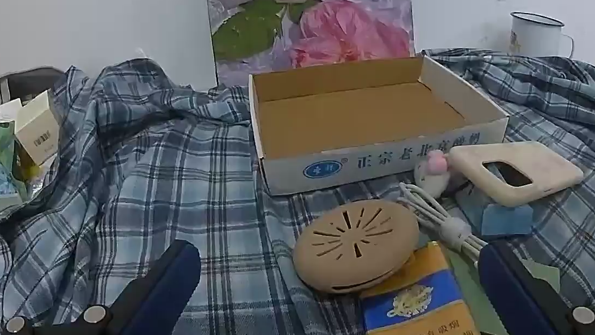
If the yellow-blue cigarette pack were shoved sideways into the white enamel mug, which side of the yellow-blue cigarette pack would take the hit, right or left, as the camera sees it?
Right.
If the yellow-blue cigarette pack were shoved straight toward the white enamel mug, which way would it slide in the camera's view, left or right?
Right.
